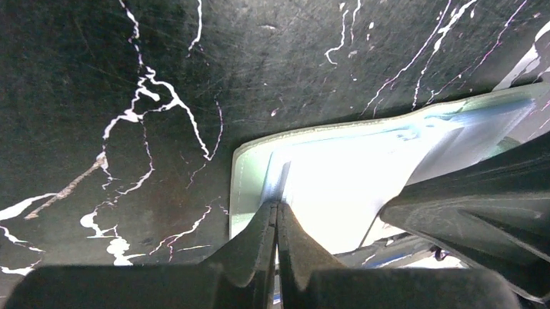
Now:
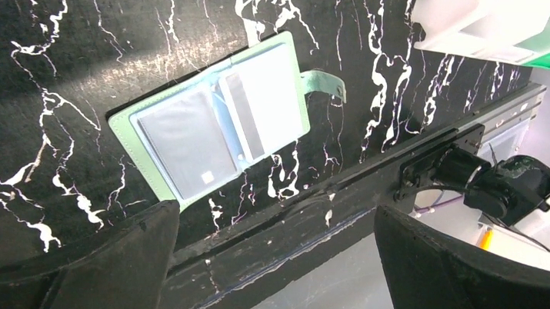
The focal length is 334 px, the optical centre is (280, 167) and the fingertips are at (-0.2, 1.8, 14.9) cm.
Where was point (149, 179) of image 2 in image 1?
[235, 225]
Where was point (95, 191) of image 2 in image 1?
[145, 234]
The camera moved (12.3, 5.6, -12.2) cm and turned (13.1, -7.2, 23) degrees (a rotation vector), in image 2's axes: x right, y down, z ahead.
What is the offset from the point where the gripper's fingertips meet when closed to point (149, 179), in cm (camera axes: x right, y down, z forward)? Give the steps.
Match in image 1: (235, 225)
Lens distortion: small
With the camera's turn undone = (235, 225) rotated by (-13.1, 7.2, -23) degrees = (318, 312)
Shift in x = 318 − 149 = 169 px
Pixels from centre = 318 − 280 = 38 px
Depth = (focal length × move right − pixels from centre × move ahead) ÷ shift = (334 × 12.3 − 38 × (-12.2)) ÷ 169 = (4108.2 − (-463.6)) ÷ 169 = 4571.8 ÷ 169 = 27.1 cm
Right of the camera = (x − centre x) × depth ÷ focal length = (149 − 280) × 27.1 ÷ 334 = -10.6 cm
Down from the camera = (y − centre y) × depth ÷ focal length = (179 − 167) × 27.1 ÷ 334 = 1.0 cm
Offset = (right, down, depth) − fingertips = (-10.6, 1.0, 27.1) − (-0.2, 1.8, 14.9) = (-10.4, -0.8, 12.2) cm
Between the fingers? no
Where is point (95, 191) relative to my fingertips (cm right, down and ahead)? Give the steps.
Match in image 1: (145, 234)
Lens distortion: small
With the camera's turn undone = (145, 234) rotated by (-13.1, 7.2, -23) degrees = (235, 356)
Shift in y = 356 − 191 = 165 px
Pixels from centre = 356 − 167 = 189 px
Depth = (focal length × move down − pixels from centre × move ahead) ÷ shift = (334 × 5.6 − 189 × (-12.2)) ÷ 165 = (1870.4 − (-2305.8)) ÷ 165 = 4176.2 ÷ 165 = 25.3 cm
Right of the camera = (x − centre x) × depth ÷ focal length = (95 − 280) × 25.3 ÷ 334 = -14.0 cm
Down from the camera = (y − centre y) × depth ÷ focal length = (191 − 167) × 25.3 ÷ 334 = 1.8 cm
Offset = (right, down, depth) − fingertips = (-14.0, 1.8, 25.3) − (-0.2, 1.8, 14.9) = (-13.8, 0.0, 10.4) cm
Between the fingers? no
